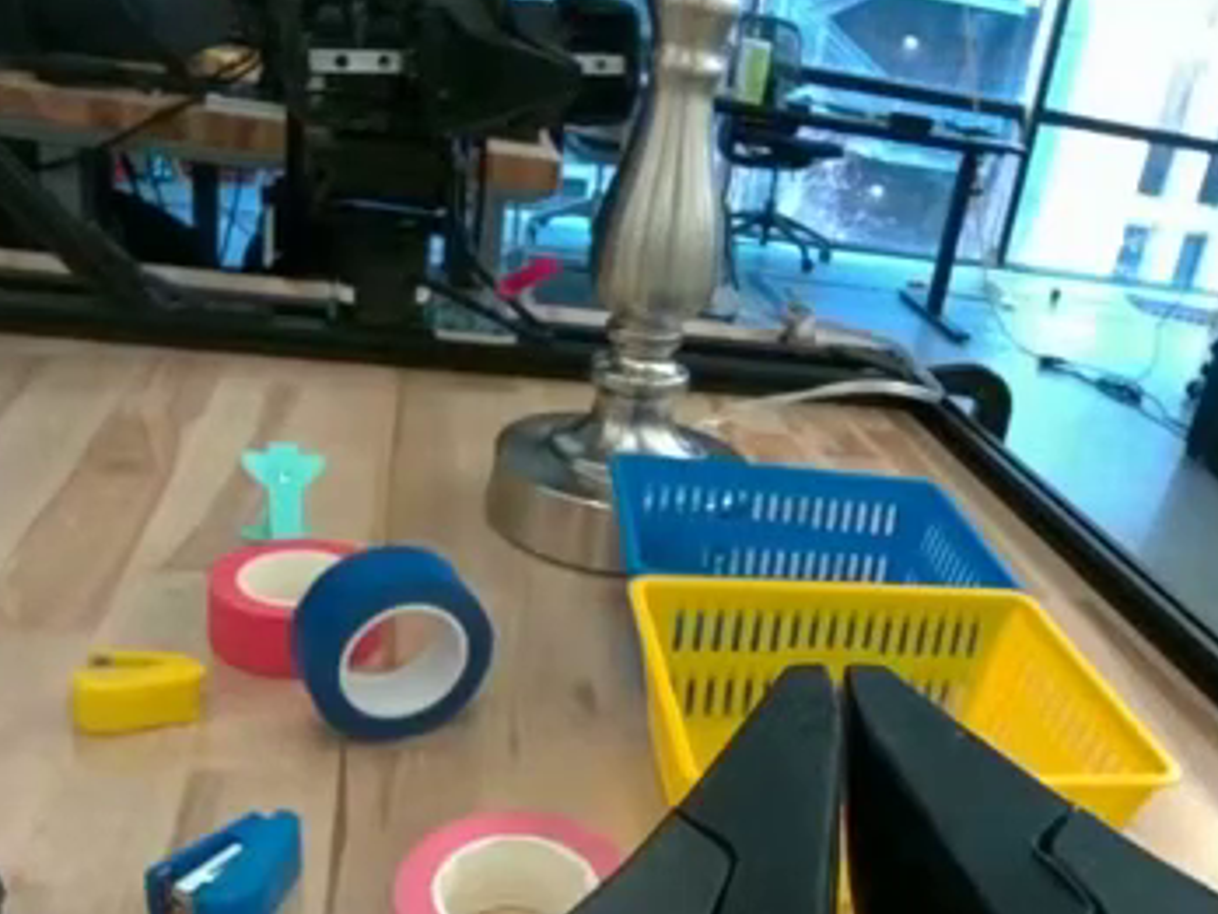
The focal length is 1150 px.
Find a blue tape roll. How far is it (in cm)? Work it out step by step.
Position in the image: (397, 586)
Endpoints: (305, 686), (477, 599)
Span in pixels = √((477 - 305)² + (686 - 599)²) = 193 px
True span ≈ 5.9 cm
Depth = focal length · true span / span in pixels = 1150 · 5.9 / 193 = 35.2 cm
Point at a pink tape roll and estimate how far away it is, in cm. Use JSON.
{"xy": [505, 859], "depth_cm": 31.0}
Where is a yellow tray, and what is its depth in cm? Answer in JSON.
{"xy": [964, 642], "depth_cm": 42.7}
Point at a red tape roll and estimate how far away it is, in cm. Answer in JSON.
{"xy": [257, 579], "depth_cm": 42.0}
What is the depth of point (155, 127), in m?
1.659
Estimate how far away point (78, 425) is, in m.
0.559
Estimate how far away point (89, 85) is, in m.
1.647
